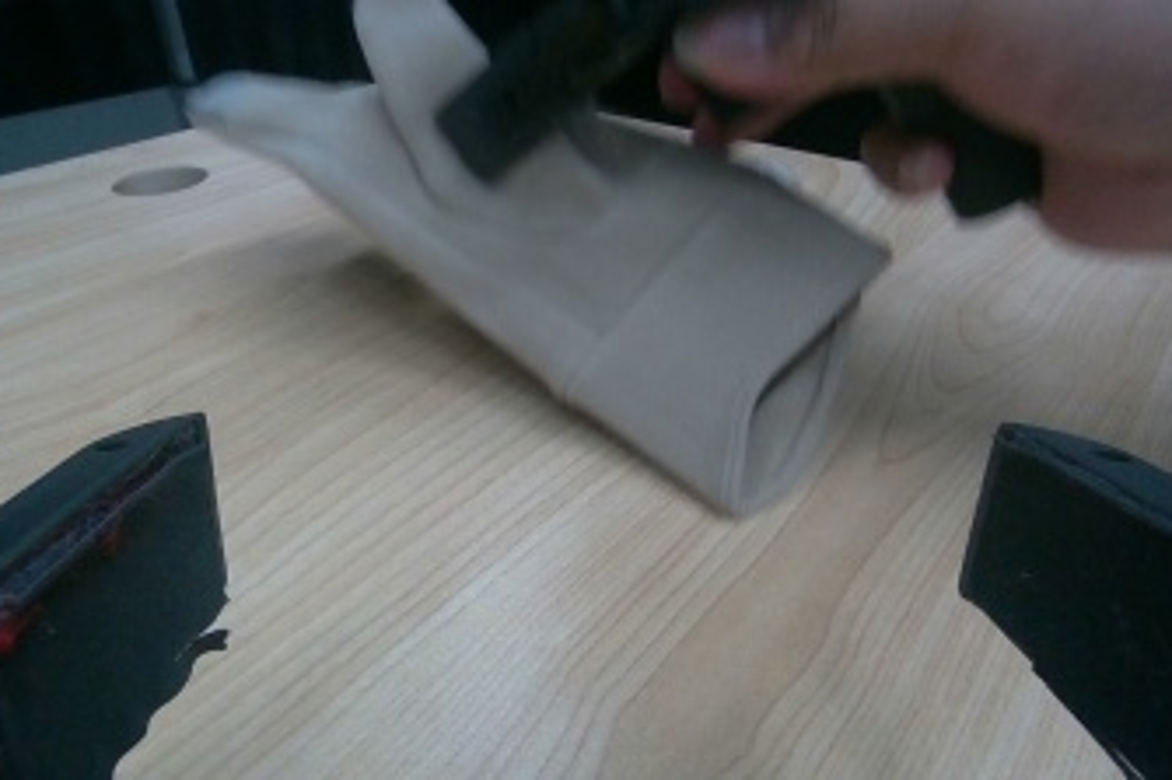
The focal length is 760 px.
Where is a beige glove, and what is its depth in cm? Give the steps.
Pixel: (641, 267)
Endpoints: (469, 321), (608, 123)
Size in pixels = sqrt((608 - 469)**2 + (321 - 123)**2) = 242 px
Actual size ~ 6.6 cm
Depth = focal length * actual size / size in pixels = 760 * 6.6 / 242 = 20.7 cm
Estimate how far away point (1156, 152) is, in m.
0.158
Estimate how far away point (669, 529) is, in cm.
18.5
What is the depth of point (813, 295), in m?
0.194
